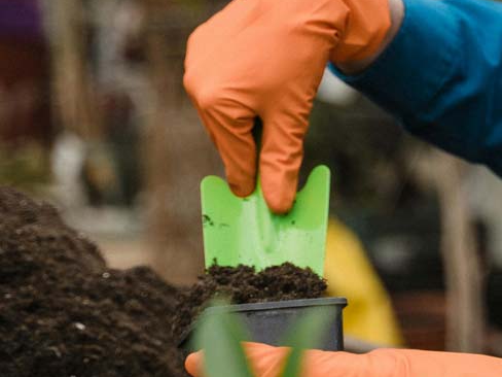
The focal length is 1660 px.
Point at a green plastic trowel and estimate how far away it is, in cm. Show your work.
Pixel: (264, 227)
Edge pixels: (204, 228), (326, 224)
Size in the image = √((326 - 204)² + (228 - 224)²) = 122 px
Physical size ≈ 8.1 cm
Depth = focal length × physical size / size in the image = 1660 × 8.1 / 122 = 110.2 cm
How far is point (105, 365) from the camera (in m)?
1.145
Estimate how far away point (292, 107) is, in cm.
116.0
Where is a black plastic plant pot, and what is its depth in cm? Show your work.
Pixel: (281, 319)
Edge pixels: (184, 336), (341, 317)
Size in the image = √((341 - 184)² + (336 - 317)²) = 158 px
Physical size ≈ 9.0 cm
Depth = focal length × physical size / size in the image = 1660 × 9.0 / 158 = 94.6 cm
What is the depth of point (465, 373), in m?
0.922
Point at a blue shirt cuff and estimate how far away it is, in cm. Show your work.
Pixel: (404, 59)
Edge pixels: (388, 111), (440, 0)
Size in the image = √((440 - 388)² + (111 - 0)²) = 123 px
Physical size ≈ 9.1 cm
Depth = focal length × physical size / size in the image = 1660 × 9.1 / 123 = 122.8 cm
